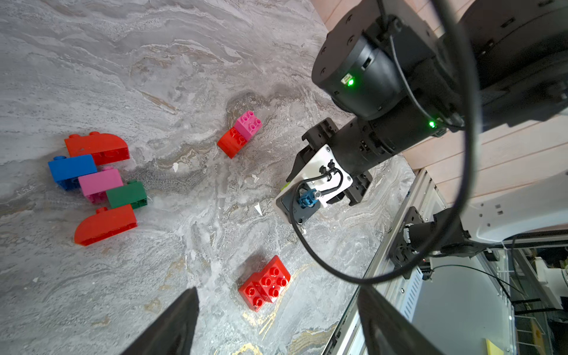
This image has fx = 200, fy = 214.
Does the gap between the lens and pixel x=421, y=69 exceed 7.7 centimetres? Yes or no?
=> Yes.
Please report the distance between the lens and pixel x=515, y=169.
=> Roughly 55.4 centimetres.
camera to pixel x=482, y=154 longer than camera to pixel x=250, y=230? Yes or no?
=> Yes.
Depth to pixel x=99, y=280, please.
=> Roughly 19.7 centimetres.
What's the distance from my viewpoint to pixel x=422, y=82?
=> Roughly 14.2 centimetres.
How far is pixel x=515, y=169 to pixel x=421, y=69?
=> Roughly 69.9 centimetres.
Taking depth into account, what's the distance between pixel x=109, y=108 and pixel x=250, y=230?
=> Roughly 23.4 centimetres.
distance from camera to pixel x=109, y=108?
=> Roughly 25.0 centimetres.
